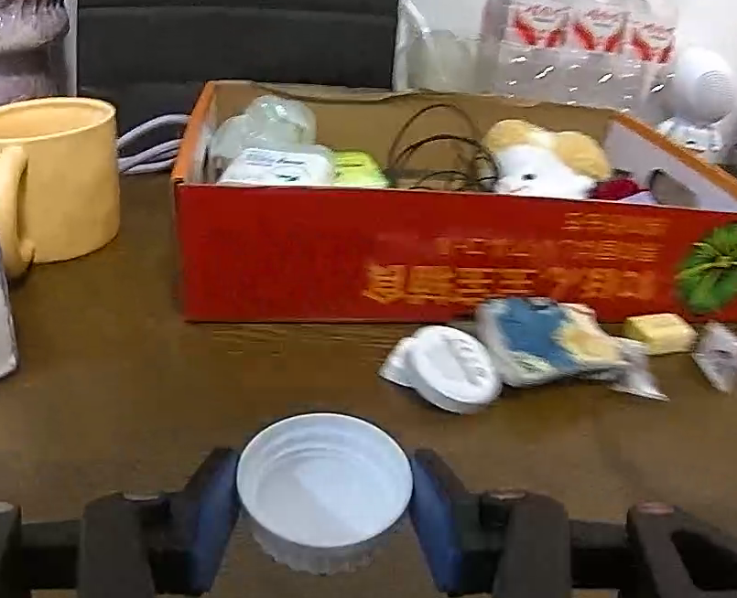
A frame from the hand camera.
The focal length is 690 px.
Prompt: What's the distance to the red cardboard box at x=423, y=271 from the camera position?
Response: roughly 31.7 cm

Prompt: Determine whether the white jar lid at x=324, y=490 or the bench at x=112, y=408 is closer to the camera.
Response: the white jar lid

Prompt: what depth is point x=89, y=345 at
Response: roughly 29.1 cm

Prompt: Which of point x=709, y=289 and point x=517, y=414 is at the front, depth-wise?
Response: point x=517, y=414

